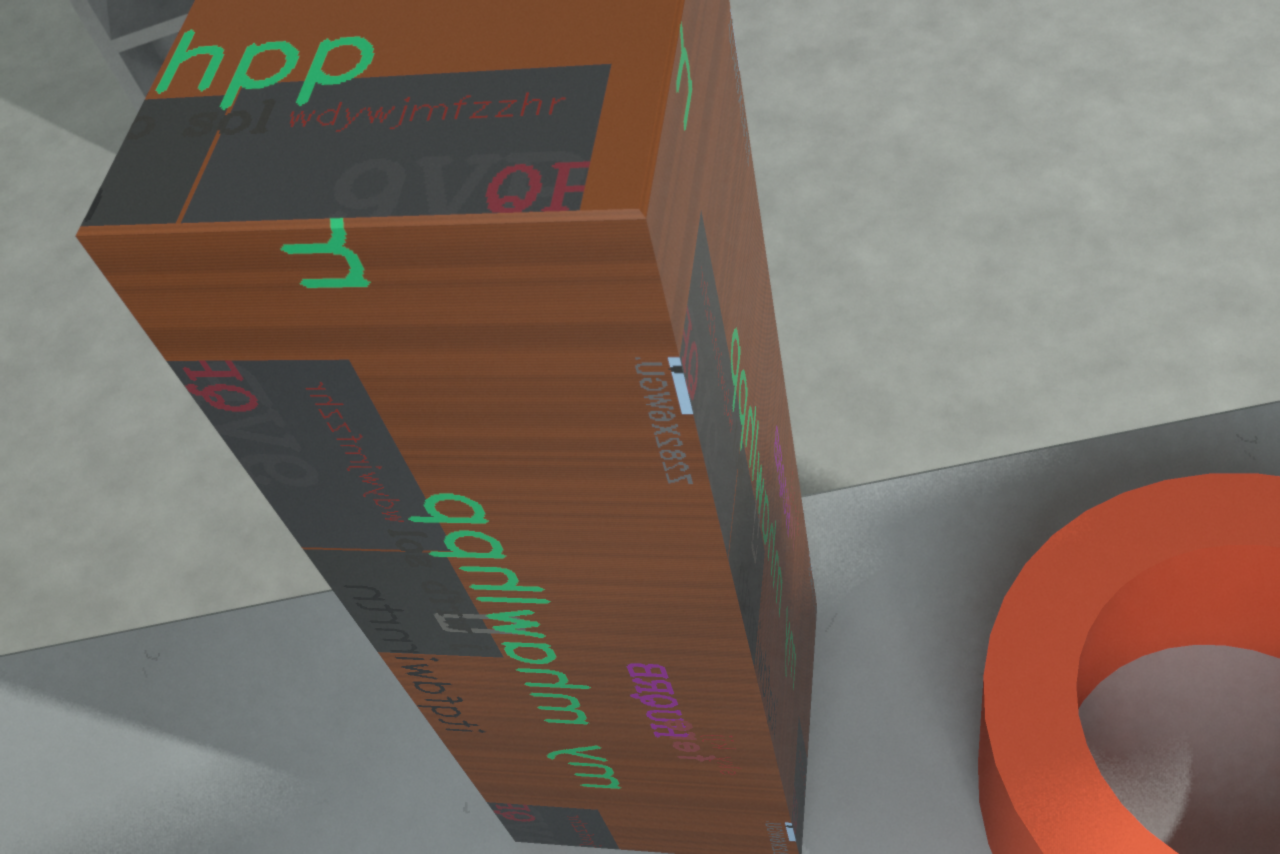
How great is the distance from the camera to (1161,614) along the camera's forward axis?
12.48 inches

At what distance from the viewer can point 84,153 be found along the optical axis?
183.1 cm

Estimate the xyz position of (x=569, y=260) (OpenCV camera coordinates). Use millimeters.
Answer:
(-8, -19, 154)

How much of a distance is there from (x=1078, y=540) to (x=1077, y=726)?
0.045 metres

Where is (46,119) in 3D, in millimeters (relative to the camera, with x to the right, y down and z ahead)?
(-836, -433, 1893)

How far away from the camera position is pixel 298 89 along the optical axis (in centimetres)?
17.0

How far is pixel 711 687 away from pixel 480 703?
4.9 cm

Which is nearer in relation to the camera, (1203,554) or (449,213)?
(449,213)

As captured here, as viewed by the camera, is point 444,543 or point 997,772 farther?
point 997,772

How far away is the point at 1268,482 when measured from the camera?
30.2cm

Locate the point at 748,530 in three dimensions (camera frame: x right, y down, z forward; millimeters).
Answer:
(18, 17, 227)

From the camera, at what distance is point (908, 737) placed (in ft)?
1.088

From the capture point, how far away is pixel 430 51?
0.170 m

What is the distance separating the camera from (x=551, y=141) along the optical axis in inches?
6.14

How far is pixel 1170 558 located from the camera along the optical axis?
29.6 centimetres

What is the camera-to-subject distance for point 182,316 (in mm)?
173

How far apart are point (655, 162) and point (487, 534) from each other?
0.255 ft

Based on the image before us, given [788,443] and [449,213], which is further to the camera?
[788,443]

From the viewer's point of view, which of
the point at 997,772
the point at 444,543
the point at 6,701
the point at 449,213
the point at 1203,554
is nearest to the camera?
the point at 449,213

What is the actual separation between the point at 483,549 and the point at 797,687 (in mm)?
119

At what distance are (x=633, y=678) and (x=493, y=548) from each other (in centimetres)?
4.8

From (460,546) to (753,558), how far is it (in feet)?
0.172

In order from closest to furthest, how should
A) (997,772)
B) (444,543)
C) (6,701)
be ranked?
1. (444,543)
2. (997,772)
3. (6,701)
